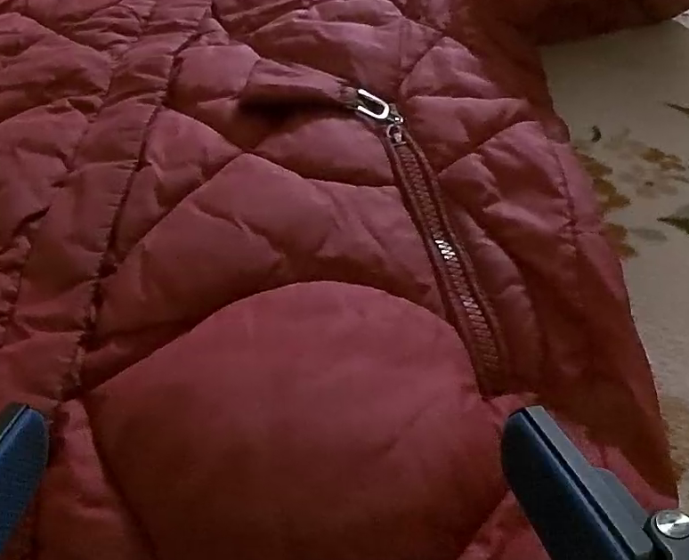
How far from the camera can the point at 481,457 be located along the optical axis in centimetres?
16.9

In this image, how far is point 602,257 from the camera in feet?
0.664

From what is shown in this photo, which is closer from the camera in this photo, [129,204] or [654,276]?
[129,204]

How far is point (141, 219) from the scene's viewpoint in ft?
0.709

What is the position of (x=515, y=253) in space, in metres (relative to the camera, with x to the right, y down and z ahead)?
(0.070, -0.010, 0.217)

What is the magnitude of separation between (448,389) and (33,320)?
0.160 meters

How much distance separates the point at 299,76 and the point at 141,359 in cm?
16.5

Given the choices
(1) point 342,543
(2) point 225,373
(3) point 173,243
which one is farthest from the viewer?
(3) point 173,243

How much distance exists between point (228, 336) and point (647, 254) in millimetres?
217

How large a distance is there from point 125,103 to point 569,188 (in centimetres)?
22.2

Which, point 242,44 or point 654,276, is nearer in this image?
point 654,276

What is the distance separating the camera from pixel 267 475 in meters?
0.162

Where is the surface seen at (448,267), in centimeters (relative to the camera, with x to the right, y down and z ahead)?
(4.2, -0.5, 21.9)

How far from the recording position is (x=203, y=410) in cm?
17.3

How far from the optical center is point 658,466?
158mm

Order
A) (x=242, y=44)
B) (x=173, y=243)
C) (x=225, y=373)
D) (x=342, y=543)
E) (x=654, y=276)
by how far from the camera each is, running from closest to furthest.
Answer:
(x=342, y=543) < (x=225, y=373) < (x=173, y=243) < (x=654, y=276) < (x=242, y=44)

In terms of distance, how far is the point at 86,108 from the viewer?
0.258 metres

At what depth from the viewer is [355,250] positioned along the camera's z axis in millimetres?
216

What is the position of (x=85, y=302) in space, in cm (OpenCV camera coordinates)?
(-10.0, 1.0, 19.6)

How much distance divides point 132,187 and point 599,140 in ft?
0.889

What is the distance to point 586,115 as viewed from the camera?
1.061 ft

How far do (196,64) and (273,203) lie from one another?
117 mm

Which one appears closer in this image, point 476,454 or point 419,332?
point 476,454
